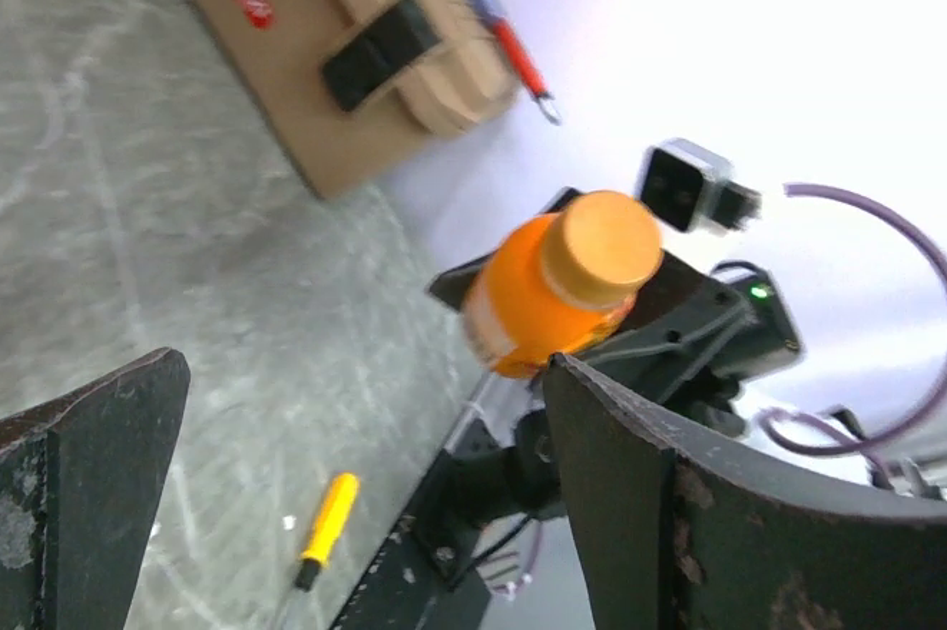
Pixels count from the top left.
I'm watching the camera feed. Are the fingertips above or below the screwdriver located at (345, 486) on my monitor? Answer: Above.
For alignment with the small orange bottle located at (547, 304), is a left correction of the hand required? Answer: No.
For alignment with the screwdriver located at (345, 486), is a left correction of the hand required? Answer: Yes.
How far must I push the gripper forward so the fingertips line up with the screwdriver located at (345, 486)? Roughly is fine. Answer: 10 cm.
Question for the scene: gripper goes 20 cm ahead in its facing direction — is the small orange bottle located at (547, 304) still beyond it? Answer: No.
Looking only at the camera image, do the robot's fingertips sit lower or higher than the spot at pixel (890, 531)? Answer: Higher.
